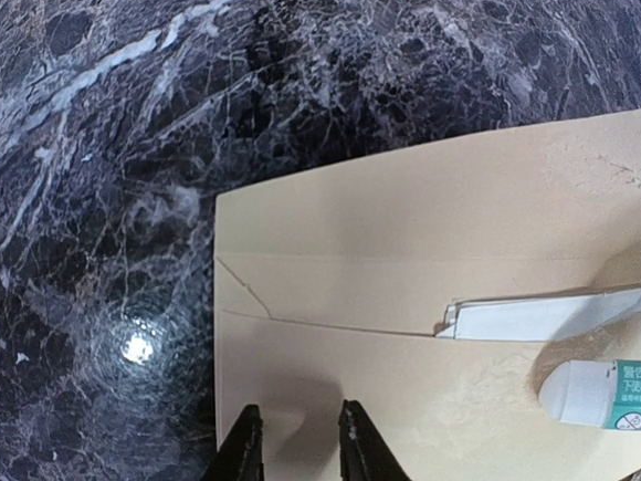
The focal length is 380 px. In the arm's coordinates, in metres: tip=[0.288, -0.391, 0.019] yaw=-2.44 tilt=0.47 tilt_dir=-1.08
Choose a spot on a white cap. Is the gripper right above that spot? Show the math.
White cap: at (577, 395)
Where the gripper would land: (302, 411)
Error right in the image ~ 0.082 m
Error up in the image ~ -0.002 m
Image right, in the arm's axes = (cos(yaw), sin(yaw)) = (cos(-2.44), sin(-2.44)) = (-0.764, -0.645)
Image up, in the arm's axes = (-sin(yaw), cos(yaw)) = (0.645, -0.764)
Move = error right * image right + error up * image up = 0.082 * (-0.764, -0.645) + (-0.002) * (0.645, -0.764) = (-0.064, -0.051) m
New position = tip + move = (0.288, -0.391) + (-0.064, -0.051) = (0.224, -0.442) m
Distance to move = sqrt((-0.064)**2 + (-0.051)**2) = 0.082 m
Lined up (within 0.02 m)? 0.082 >= 0.02, so no
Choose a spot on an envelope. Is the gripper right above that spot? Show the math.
Envelope: at (344, 260)
Where the gripper would land: (302, 411)
Error right in the image ~ 0.011 m
Error up in the image ~ 0.043 m
Image right, in the arm's axes = (cos(yaw), sin(yaw)) = (cos(-2.44), sin(-2.44)) = (-0.764, -0.645)
Image up, in the arm's axes = (-sin(yaw), cos(yaw)) = (0.645, -0.764)
Move = error right * image right + error up * image up = 0.011 * (-0.764, -0.645) + 0.043 * (0.645, -0.764) = (0.019, -0.040) m
New position = tip + move = (0.288, -0.391) + (0.019, -0.040) = (0.307, -0.431) m
Distance to move = sqrt(0.019**2 + (-0.040)**2) = 0.044 m
Lined up (within 0.02 m)? 0.044 >= 0.02, so no
